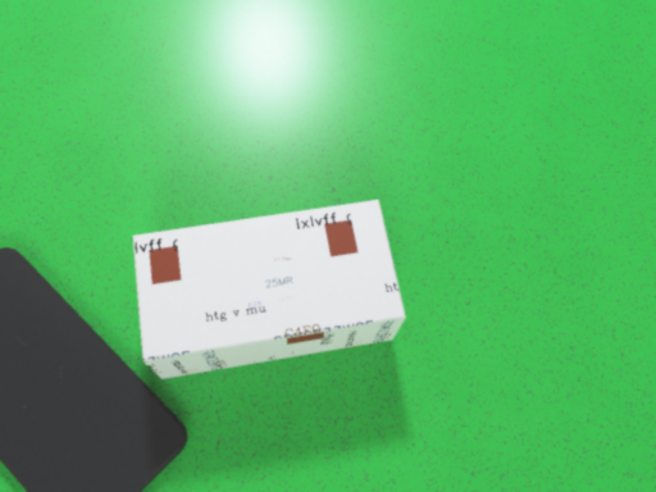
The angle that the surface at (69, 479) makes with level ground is 0 degrees.
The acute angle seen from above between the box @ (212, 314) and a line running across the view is 10 degrees.
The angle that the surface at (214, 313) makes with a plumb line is 90 degrees.
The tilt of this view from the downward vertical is 21 degrees.
